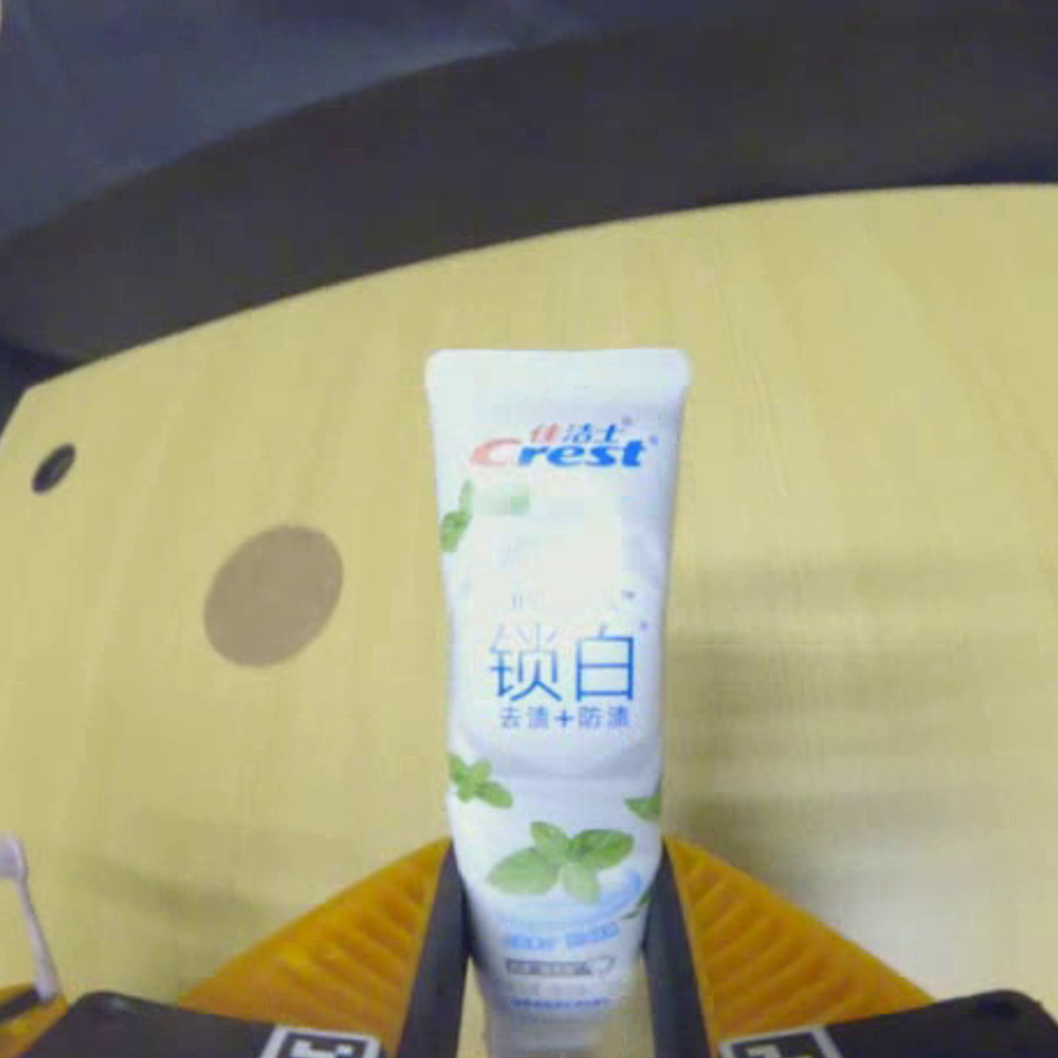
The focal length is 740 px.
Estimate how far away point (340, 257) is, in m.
0.58
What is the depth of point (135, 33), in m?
0.36
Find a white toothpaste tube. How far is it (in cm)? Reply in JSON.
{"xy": [550, 652], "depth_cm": 11.4}
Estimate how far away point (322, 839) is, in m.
0.32
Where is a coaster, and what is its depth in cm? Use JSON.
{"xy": [276, 594], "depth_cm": 41.7}
